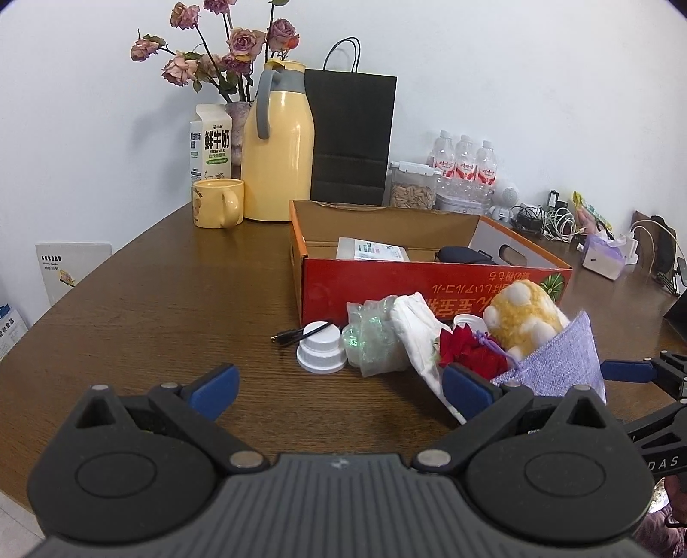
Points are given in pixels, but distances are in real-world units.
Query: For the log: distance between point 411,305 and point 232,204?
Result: 37.8 centimeters.
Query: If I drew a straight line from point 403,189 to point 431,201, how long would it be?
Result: 7.2 centimeters.
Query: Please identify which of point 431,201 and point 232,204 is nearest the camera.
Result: Point 232,204.
